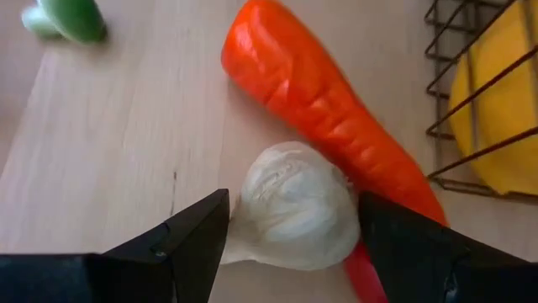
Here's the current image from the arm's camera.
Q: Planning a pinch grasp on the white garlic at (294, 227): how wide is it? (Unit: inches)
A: 1.6 in
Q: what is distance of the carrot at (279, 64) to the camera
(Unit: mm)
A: 105 mm
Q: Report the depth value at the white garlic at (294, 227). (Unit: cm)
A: 8.8 cm
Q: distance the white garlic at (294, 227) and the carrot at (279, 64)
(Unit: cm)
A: 6.1 cm
